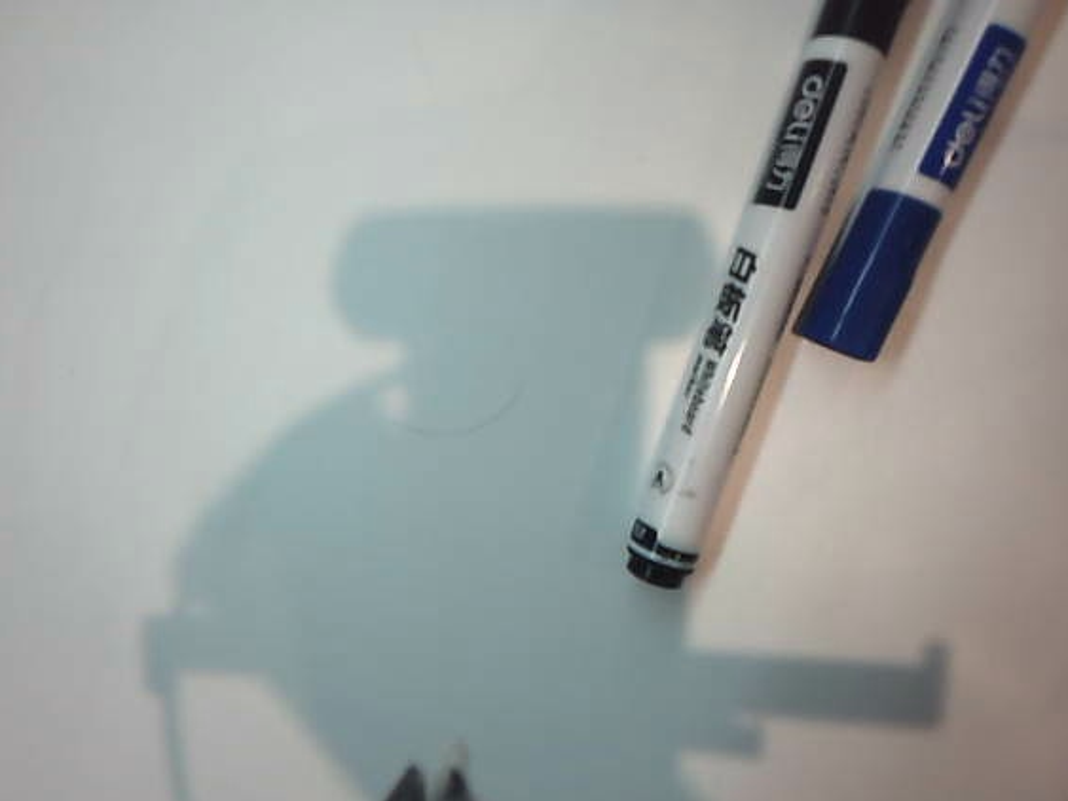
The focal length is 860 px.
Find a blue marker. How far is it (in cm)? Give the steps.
Position in the image: (860, 293)
Edge pixels: (884, 150), (956, 185)
Apparent span = sqrt((956 - 884)^2 + (185 - 150)^2) = 80 px
Physical span: about 1.5 cm
Distance from the camera = focal length * physical span / apparent span = 860 * 1.5 / 80 = 16.1 cm
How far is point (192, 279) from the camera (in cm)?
20.8
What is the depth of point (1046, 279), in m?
0.173
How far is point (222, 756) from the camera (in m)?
0.225
